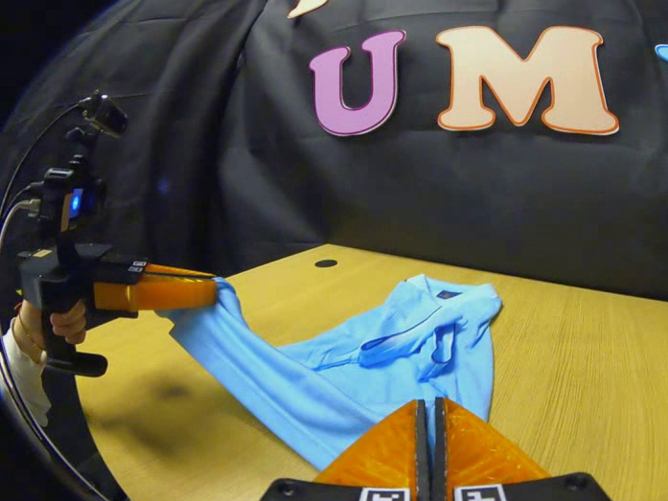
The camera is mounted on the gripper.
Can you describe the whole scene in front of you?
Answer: A light blue garment lies on a wooden table, with one end lifted by a hand-held gripper with orange fingers on the left. Your own orange gripper fingers are at the bottom of the view. Behind the table hangs a black cloth with large letters on it, including a purple U and a peach M.
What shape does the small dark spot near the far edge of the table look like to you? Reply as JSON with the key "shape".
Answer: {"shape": "oval"}
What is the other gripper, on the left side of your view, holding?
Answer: It is holding one end of a light blue garment.
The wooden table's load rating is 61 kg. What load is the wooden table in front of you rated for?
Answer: 61 kg
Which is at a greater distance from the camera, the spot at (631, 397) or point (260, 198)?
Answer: point (260, 198)
